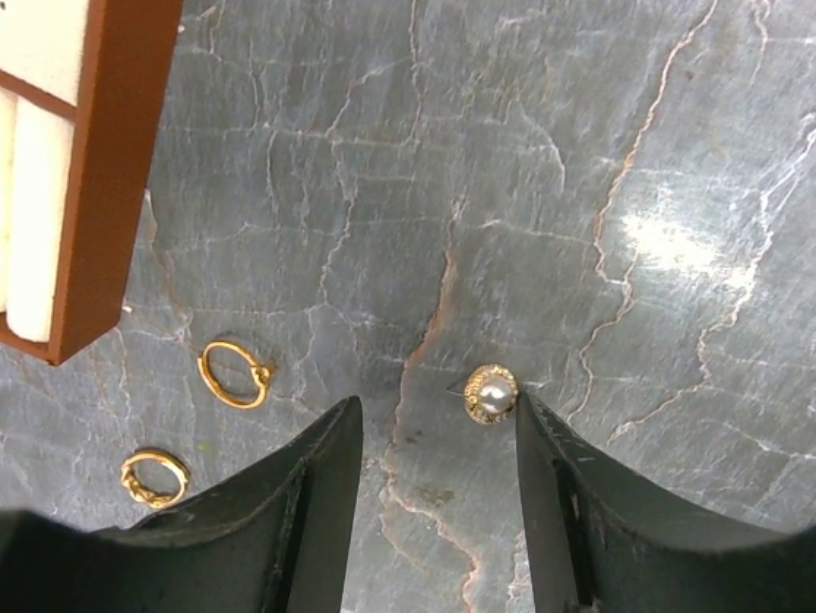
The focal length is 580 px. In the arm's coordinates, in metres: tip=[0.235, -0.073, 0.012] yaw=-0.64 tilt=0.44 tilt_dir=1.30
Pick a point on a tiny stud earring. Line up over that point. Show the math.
Tiny stud earring: pixel (492, 385)
Where the gripper would land: (441, 398)
Error right in the picture ≈ 0.013 m
Error up in the picture ≈ 0.006 m
Picture right, in the arm's axes = (cos(yaw), sin(yaw)) = (cos(-0.64), sin(-0.64)) = (0.802, -0.597)
Picture up, in the arm's axes = (-sin(yaw), cos(yaw)) = (0.597, 0.802)
Move = error right * picture right + error up * picture up = 0.013 * (0.802, -0.597) + 0.006 * (0.597, 0.802) = (0.014, -0.003) m
Target = tip + move = (0.235, -0.073) + (0.014, -0.003) = (0.249, -0.076) m
Length of the move = sqrt(0.014^2 + (-0.003)^2) = 0.014 m
Lined up to begin with (within 0.02 m)? 0.014 < 0.02, so yes
